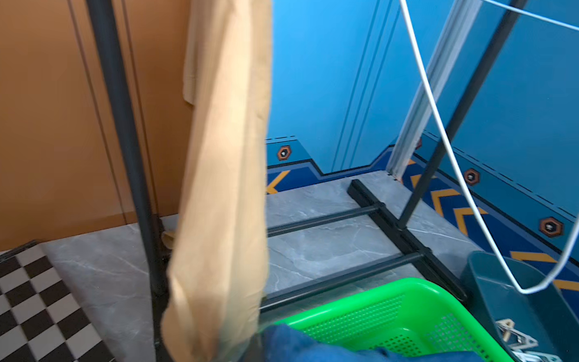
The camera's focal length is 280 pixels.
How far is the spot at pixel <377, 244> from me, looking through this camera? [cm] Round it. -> 69 cm
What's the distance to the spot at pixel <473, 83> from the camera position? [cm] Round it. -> 51 cm
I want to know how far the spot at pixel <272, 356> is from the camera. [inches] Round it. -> 3 in
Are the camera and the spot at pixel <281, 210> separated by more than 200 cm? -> nope
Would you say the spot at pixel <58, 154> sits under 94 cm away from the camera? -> yep
